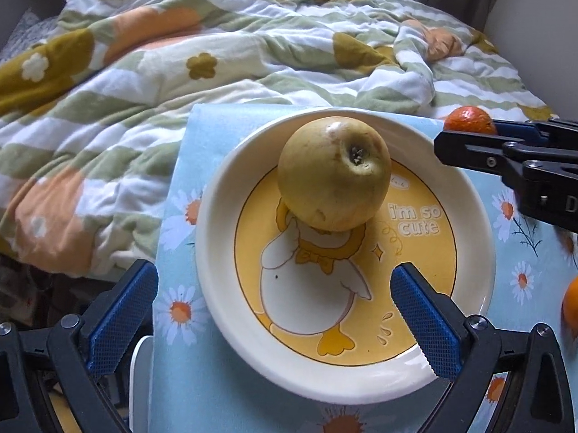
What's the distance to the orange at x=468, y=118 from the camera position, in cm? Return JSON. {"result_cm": 12.4}
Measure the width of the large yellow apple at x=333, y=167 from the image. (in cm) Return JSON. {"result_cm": 6.7}
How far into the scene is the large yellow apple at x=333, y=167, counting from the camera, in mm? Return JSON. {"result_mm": 142}
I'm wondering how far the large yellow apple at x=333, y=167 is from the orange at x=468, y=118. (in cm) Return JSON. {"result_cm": 8.4}
